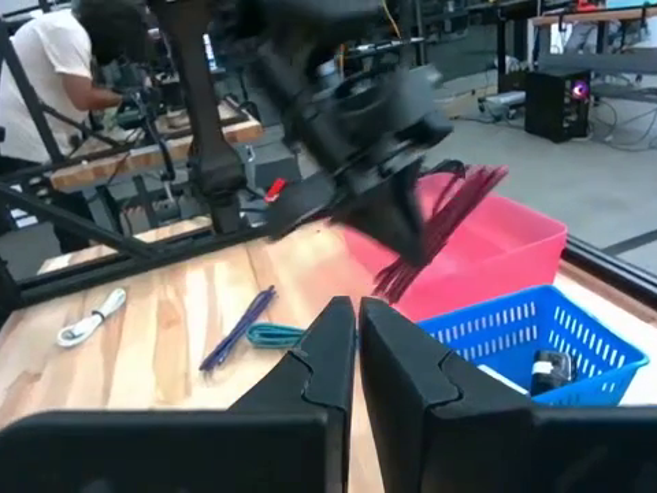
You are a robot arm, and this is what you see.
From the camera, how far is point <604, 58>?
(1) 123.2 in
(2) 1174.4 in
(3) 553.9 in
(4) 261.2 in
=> (1)
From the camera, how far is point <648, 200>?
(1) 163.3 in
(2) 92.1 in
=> (2)
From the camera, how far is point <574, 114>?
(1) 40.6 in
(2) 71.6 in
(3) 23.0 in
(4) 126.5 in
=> (4)
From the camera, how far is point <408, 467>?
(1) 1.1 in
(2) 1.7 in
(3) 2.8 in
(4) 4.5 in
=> (3)
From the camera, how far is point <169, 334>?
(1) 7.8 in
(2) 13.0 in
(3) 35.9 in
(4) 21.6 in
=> (4)
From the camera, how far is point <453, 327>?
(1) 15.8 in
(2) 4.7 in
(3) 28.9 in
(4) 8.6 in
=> (1)
